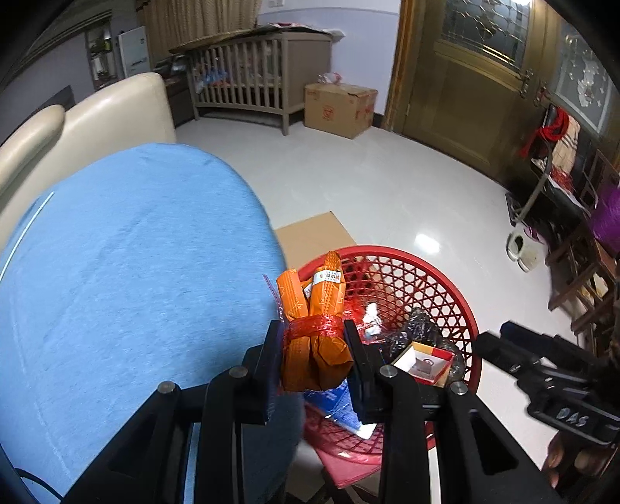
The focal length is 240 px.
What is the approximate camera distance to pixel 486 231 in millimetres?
1141

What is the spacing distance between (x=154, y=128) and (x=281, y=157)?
38.75 inches

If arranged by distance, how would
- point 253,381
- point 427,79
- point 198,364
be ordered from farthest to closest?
point 427,79
point 198,364
point 253,381

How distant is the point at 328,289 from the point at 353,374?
0.166 ft

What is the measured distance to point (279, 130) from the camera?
170.2 cm

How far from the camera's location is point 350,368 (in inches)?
3.43

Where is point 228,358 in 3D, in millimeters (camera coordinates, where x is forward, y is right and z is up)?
(154, -58, -67)

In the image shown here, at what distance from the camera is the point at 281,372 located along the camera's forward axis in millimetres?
97

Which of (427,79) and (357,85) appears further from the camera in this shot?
(357,85)

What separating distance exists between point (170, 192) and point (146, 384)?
0.23 meters

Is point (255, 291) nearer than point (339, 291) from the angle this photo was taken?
No

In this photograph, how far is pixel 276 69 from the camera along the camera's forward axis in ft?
4.04

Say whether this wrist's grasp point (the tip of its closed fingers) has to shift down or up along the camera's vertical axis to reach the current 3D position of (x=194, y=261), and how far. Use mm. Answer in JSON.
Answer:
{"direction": "up", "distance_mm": 38}

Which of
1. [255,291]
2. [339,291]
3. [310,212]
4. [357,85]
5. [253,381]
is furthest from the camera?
[357,85]

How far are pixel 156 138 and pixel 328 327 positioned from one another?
2.678 feet

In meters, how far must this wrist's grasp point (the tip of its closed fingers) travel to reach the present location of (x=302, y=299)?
0.02

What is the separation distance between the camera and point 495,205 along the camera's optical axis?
131.1cm

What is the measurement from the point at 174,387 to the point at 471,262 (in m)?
1.27

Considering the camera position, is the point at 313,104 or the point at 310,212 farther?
the point at 313,104

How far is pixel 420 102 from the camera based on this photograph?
4.829 feet

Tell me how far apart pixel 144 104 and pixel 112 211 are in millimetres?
501

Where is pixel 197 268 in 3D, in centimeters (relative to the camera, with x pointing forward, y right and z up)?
(19.7, -10.0, -0.3)

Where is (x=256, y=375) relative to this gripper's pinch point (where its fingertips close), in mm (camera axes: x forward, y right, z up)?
(-55, -18, -4)

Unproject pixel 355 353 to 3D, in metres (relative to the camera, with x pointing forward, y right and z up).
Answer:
(0.089, 0.019, -0.035)

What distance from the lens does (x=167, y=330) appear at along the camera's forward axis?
0.531ft

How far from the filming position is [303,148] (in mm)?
1521

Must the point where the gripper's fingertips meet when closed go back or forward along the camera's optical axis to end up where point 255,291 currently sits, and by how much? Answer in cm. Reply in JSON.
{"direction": "forward", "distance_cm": 5.6}
